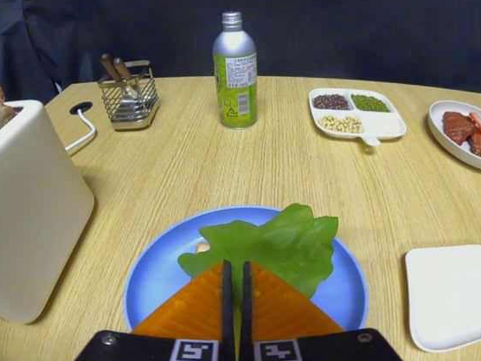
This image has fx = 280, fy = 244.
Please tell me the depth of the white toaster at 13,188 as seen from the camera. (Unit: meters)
Around 0.177 m

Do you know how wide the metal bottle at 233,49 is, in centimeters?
Around 6.1 cm

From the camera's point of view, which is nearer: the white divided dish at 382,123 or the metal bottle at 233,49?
The metal bottle

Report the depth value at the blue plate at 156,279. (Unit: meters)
Around 0.222 m

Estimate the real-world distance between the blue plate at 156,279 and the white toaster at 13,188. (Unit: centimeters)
Around 15.3 cm

